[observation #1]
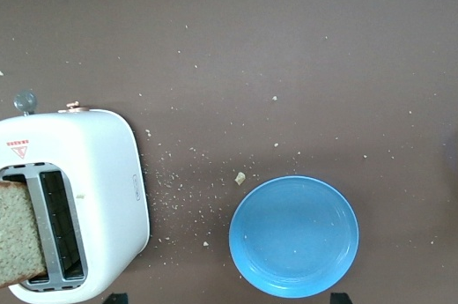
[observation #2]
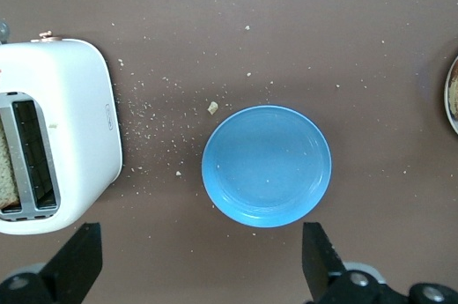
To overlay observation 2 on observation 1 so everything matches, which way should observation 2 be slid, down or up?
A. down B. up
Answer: A
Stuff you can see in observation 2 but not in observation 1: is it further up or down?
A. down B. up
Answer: A
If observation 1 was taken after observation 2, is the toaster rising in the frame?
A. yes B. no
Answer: B
